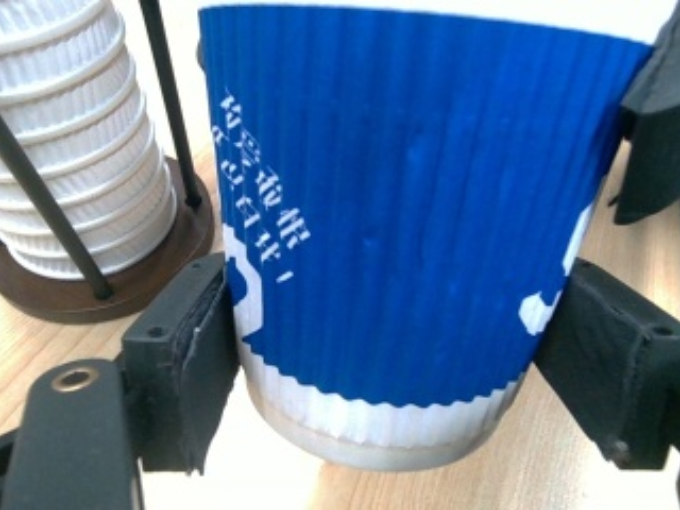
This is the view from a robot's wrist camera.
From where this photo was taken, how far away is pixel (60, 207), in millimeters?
Around 160 mm.
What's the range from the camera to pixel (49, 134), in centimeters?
Around 14.9 cm.
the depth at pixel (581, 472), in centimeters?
Around 17.8 cm.
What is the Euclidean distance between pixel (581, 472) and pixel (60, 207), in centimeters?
Around 21.7 cm.
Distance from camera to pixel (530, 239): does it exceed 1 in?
Yes.
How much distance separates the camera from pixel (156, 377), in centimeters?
Around 6.6 cm.
